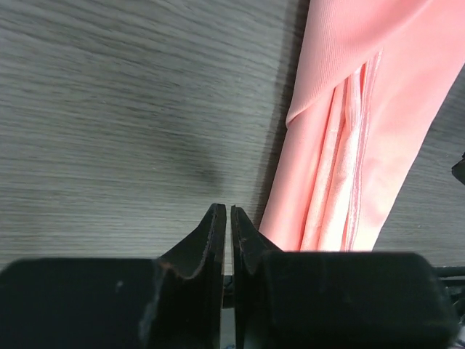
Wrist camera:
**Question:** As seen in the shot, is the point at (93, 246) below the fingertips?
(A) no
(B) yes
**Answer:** B

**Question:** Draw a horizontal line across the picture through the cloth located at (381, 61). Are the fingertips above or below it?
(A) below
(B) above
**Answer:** A

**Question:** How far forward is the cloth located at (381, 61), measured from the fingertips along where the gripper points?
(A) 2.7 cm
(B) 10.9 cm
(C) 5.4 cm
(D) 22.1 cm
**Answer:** C

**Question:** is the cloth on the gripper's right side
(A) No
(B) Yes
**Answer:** B

